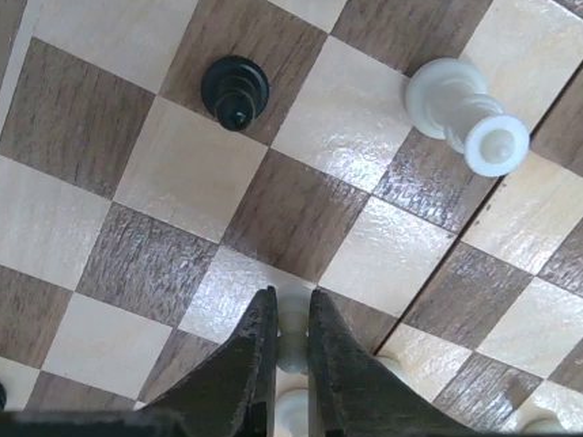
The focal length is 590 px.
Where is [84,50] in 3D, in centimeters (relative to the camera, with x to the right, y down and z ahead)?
(-4.7, -3.8, 13.5)

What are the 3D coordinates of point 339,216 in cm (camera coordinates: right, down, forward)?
(1.3, 0.0, 15.7)

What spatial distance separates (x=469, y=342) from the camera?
18.0 centimetres

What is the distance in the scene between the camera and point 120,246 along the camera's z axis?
157 mm

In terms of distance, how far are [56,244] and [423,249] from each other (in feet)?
0.325

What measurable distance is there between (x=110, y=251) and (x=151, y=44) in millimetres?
56

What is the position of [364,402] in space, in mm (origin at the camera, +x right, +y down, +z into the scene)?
(10, 25, 80)

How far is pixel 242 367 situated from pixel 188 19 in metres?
0.081

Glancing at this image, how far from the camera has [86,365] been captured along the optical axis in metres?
0.174

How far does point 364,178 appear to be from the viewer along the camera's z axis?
0.500 feet

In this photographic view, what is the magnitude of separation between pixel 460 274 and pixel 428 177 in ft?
0.108

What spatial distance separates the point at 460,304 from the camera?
0.567 ft

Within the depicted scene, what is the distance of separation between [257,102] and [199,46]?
1.9 centimetres

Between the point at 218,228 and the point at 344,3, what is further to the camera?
the point at 218,228

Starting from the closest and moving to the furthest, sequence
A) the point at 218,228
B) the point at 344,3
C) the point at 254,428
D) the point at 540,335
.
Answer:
1. the point at 254,428
2. the point at 344,3
3. the point at 218,228
4. the point at 540,335

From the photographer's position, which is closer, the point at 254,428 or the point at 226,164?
the point at 254,428

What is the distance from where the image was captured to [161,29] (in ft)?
0.438

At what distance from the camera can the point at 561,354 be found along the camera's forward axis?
0.607ft

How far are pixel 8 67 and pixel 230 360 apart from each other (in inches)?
3.48

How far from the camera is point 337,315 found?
12.3 cm

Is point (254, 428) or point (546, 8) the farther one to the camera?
point (546, 8)

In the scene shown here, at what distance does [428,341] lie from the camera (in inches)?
7.01

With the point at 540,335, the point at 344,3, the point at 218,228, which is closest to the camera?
the point at 344,3
